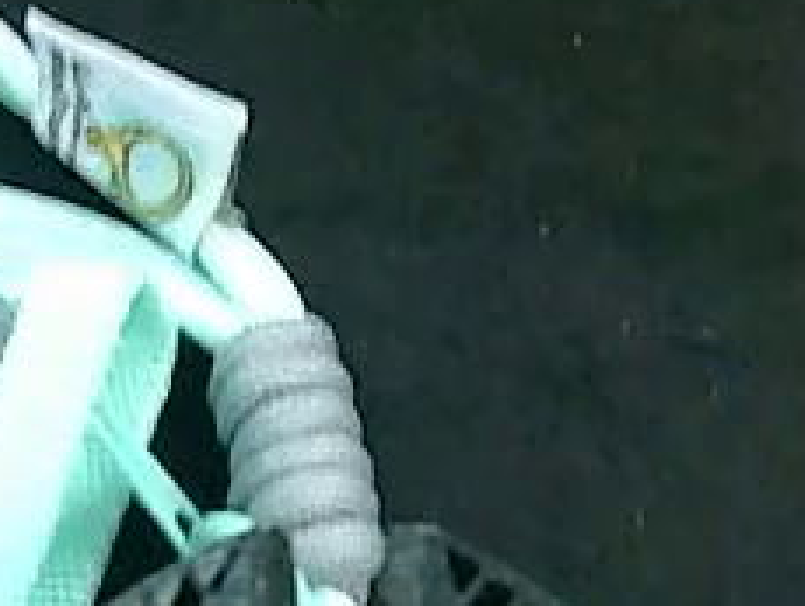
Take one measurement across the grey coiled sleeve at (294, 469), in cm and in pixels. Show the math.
Real size ≈ 1.5 cm
Endpoints: (228, 486), (368, 452)
Size in pixels = √((368 − 228)² + (486 − 452)²) = 144 px
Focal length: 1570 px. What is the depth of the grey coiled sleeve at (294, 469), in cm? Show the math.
Distance = focal length × real size ÷ size in pixels = 1570 × 1.5 ÷ 144 = 16.4 cm
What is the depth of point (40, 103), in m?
0.186
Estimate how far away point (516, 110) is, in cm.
21.4
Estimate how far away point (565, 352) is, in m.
0.197
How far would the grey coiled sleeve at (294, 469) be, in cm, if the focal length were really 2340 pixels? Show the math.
Distance = focal length × real size ÷ size in pixels = 2340 × 1.5 ÷ 144 = 24.4 cm
